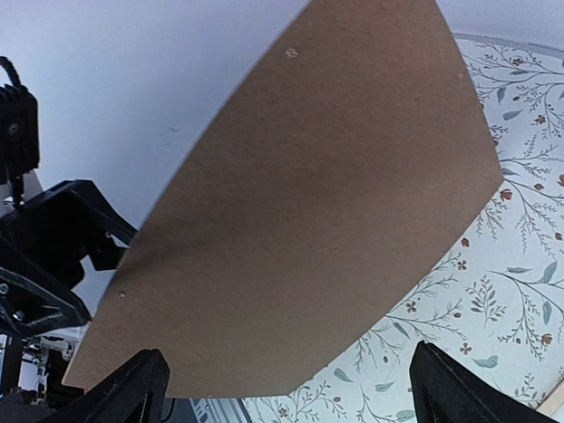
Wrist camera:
Query: Need depth of pixel x=544, y=136 from the camera.
Result: roughly 26.7cm
Query: What's the distance from my viewpoint to pixel x=240, y=332?
Result: roughly 22.5cm
Query: How far is pixel x=181, y=383 from me, looking through this camera?
Result: roughly 23.5cm
Query: How far does pixel x=124, y=216 lie from the point of view of this shot?
Result: roughly 60.9cm
Query: Work out how far pixel x=266, y=23 is from the camera's viewpoint.
Result: roughly 55.3cm
Query: how far away is pixel x=544, y=136 from pixel x=240, y=332
Result: roughly 39.0cm
